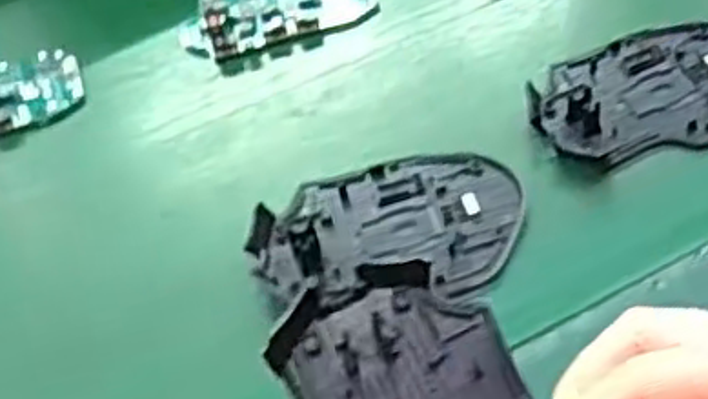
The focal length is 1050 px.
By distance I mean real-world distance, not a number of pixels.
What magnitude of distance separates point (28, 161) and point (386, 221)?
0.18 metres

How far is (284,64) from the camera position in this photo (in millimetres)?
532

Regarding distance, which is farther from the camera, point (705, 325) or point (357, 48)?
point (357, 48)

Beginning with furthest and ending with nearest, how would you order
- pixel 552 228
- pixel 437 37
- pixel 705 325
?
pixel 437 37
pixel 552 228
pixel 705 325

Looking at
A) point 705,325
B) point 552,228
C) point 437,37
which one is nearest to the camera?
point 705,325

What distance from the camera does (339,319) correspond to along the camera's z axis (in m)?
0.33

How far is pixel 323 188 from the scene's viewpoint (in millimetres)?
472

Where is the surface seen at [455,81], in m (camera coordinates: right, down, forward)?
(0.050, -0.058, 0.507)

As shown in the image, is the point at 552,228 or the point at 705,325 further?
the point at 552,228

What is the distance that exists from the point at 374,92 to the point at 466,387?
0.731 ft

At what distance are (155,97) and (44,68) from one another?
0.06 metres

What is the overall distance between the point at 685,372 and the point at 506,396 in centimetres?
6.5

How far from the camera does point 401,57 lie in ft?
1.70

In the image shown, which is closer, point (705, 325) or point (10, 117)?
point (705, 325)

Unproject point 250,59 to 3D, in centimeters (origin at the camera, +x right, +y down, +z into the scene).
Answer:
(-5.1, -7.1, 53.8)

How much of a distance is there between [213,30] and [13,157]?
4.42 inches

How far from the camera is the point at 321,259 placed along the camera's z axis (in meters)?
0.45

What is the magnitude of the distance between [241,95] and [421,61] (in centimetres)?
8.9

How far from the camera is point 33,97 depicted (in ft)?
1.74

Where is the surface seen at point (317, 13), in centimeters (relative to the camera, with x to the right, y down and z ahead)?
(-1.8, -9.5, 53.9)

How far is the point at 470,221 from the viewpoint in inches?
17.65

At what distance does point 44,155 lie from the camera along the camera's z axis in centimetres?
51.9

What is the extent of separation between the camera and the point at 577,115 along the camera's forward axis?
46.6 centimetres
